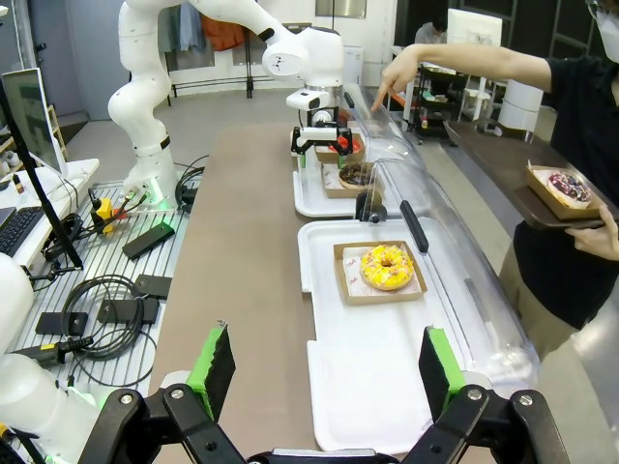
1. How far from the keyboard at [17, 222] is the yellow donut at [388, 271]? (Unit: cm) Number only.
109.3
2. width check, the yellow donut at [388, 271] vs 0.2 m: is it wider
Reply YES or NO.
NO
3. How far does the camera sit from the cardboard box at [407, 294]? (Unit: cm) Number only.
56.9
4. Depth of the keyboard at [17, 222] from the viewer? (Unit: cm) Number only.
83.1
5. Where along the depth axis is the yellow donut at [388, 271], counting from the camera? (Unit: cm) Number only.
59.2
